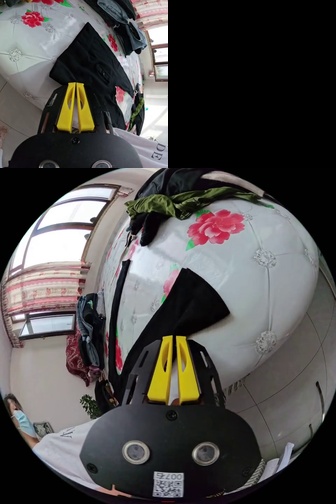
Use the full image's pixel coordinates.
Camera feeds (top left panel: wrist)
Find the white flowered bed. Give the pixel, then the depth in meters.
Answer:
[29,41], 0.166 meters

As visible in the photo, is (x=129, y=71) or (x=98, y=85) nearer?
(x=98, y=85)

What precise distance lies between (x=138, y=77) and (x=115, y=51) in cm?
120.7

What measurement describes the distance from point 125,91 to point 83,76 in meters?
0.572

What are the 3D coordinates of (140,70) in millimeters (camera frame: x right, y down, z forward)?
(1707, -385, 1846)

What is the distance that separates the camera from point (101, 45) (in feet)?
1.352

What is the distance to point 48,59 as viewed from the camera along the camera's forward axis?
0.213 metres

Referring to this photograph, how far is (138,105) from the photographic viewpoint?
1030mm

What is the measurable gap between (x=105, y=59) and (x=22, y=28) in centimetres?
43.4

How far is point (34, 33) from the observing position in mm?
175

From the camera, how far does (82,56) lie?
305 millimetres

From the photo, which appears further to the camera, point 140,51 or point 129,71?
point 129,71

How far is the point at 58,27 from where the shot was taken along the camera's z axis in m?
0.237

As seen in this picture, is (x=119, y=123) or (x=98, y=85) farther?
(x=119, y=123)

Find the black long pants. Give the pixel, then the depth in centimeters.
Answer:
(92, 65), 34.6 centimeters

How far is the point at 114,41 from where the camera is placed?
58.4cm

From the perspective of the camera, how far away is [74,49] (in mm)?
280

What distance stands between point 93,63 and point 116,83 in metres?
0.289

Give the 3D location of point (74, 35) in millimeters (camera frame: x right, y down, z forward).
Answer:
(-40, -218, 290)
